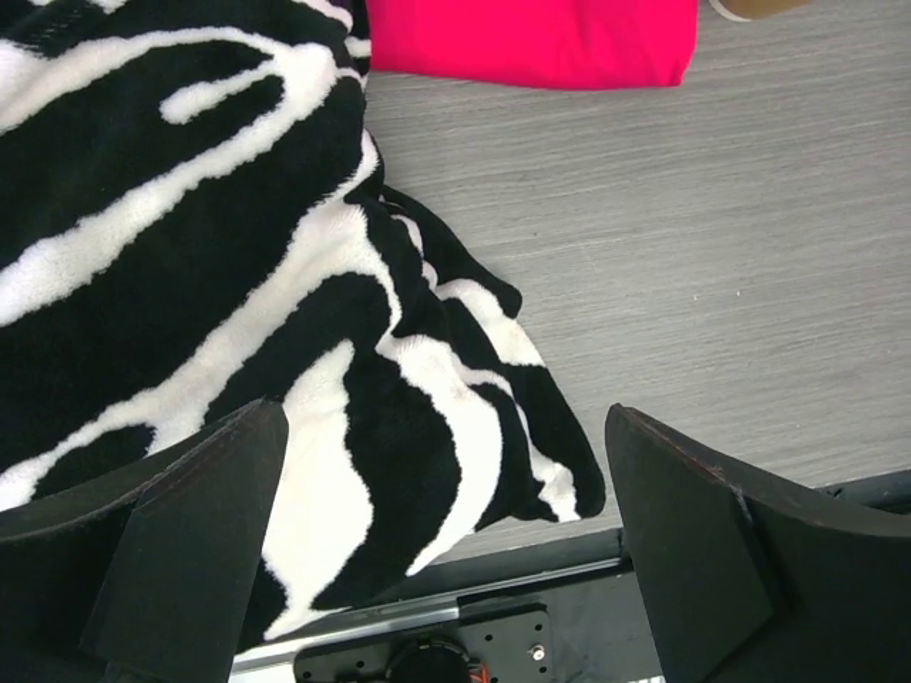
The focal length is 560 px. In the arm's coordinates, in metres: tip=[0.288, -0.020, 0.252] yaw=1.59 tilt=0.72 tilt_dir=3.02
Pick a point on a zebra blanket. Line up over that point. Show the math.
Zebra blanket: at (187, 256)
Going straight down, the gripper lands at: (414, 339)
Error right in the picture ≈ -0.086 m
Error up in the picture ≈ 0.041 m
Picture right, in the arm's axes = (cos(yaw), sin(yaw)) = (cos(1.59), sin(1.59)) = (-0.019, 1.000)
Picture up, in the arm's axes = (-sin(yaw), cos(yaw)) = (-1.000, -0.019)
Move = error right · picture right + error up · picture up = -0.086 · (-0.019, 1.000) + 0.041 · (-1.000, -0.019) = (-0.039, -0.087) m
Goal = tip + move = (0.288, -0.020) + (-0.039, -0.087) = (0.249, -0.107) m
Distance to move = √((-0.039)² + (-0.087)²) = 0.095 m
Lined up before moving (within 0.02 m)? 0.095 ≥ 0.02, so no
